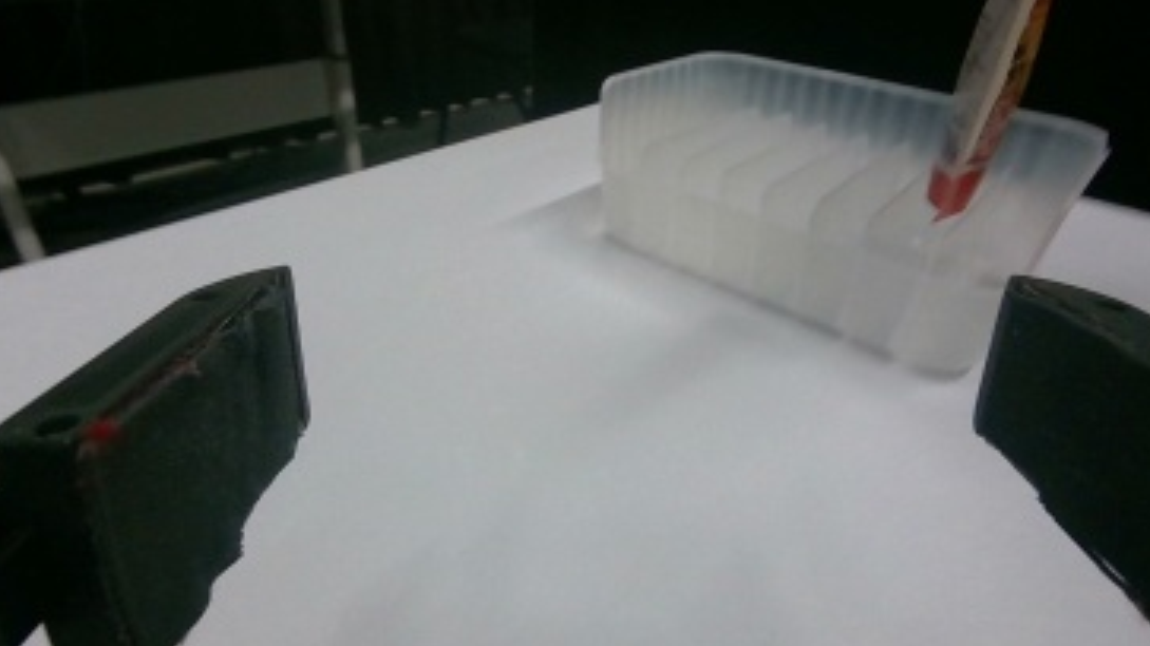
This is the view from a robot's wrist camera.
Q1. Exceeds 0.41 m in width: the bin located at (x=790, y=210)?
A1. No

